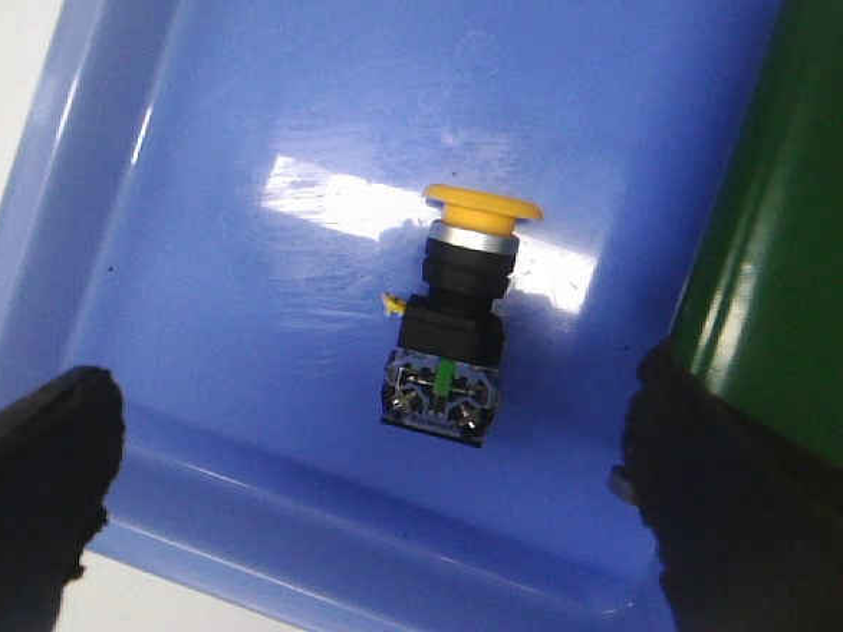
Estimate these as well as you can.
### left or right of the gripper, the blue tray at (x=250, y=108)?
Left

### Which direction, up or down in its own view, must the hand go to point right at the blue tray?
Up

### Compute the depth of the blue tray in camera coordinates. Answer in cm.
23.2 centimetres

